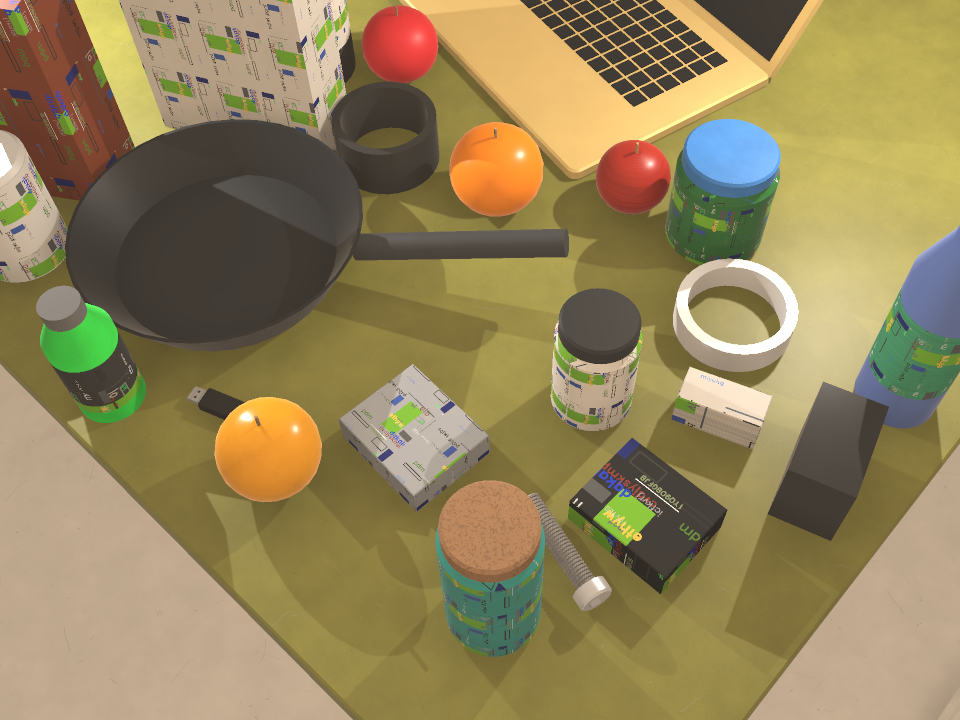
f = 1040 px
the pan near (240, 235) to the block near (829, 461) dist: 511 mm
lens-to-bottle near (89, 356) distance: 729 mm
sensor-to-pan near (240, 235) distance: 892 mm
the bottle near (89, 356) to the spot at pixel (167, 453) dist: 96 mm
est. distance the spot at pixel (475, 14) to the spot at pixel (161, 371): 481 mm
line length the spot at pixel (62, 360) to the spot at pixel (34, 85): 237 mm
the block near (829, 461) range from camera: 686 mm
